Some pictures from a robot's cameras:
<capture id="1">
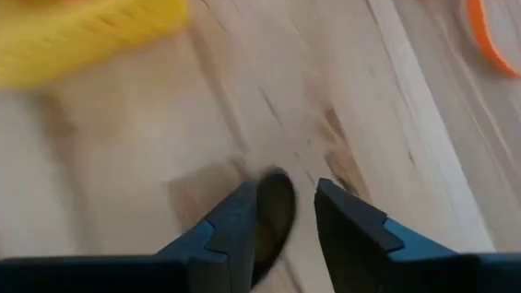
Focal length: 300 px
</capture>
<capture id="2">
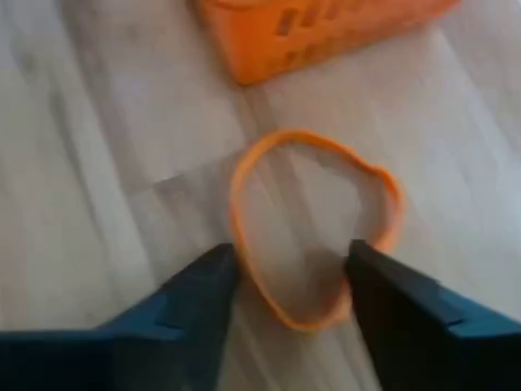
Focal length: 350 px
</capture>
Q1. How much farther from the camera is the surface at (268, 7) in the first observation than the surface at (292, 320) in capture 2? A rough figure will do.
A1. 3 centimetres

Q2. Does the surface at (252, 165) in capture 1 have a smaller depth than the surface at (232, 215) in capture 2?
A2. No

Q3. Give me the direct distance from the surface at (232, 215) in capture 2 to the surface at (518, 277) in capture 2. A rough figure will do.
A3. 10 centimetres

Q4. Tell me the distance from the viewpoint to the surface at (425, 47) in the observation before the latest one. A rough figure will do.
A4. 14 centimetres

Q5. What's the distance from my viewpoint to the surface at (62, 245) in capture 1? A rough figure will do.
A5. 14 centimetres

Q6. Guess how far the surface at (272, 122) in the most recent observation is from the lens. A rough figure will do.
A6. 12 centimetres

